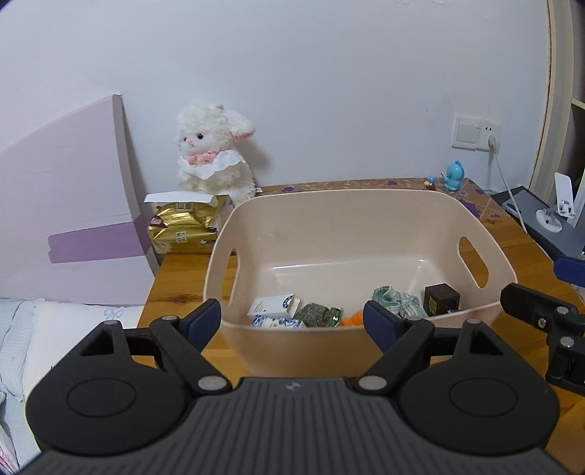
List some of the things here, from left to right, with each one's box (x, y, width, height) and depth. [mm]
gold tissue pack: [145, 192, 89, 62]; 433 mm
white plush sheep: [177, 104, 79, 102]; 474 mm
beige plastic basket: [204, 190, 313, 187]; 392 mm
white small box: [248, 294, 52, 24]; 339 mm
green striped cloth: [372, 286, 56, 33]; 294 mm
dark brown box: [423, 283, 37, 33]; 281 mm
blue toy figurine: [442, 160, 23, 31]; 558 mm

